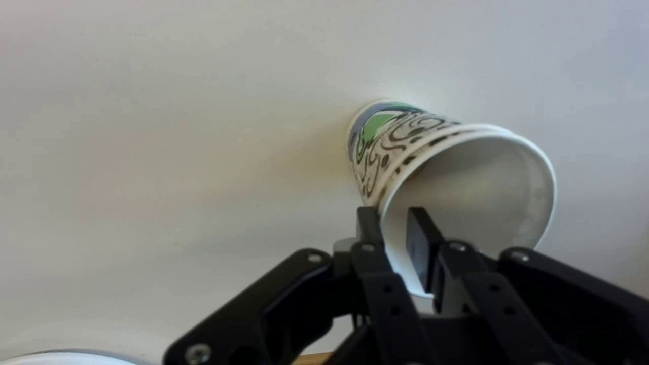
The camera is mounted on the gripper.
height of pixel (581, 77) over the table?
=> 0.0 centimetres
